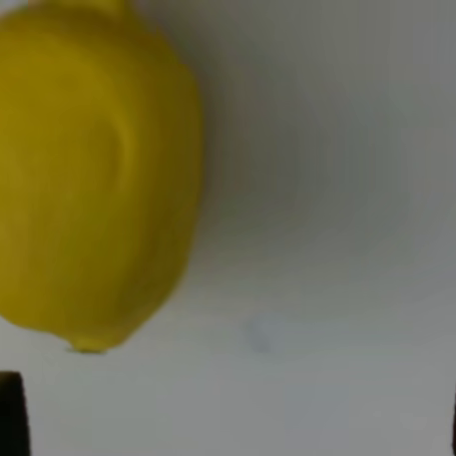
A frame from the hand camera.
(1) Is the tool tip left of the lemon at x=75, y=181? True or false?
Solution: false
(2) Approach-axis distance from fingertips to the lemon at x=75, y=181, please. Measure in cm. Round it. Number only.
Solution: 3
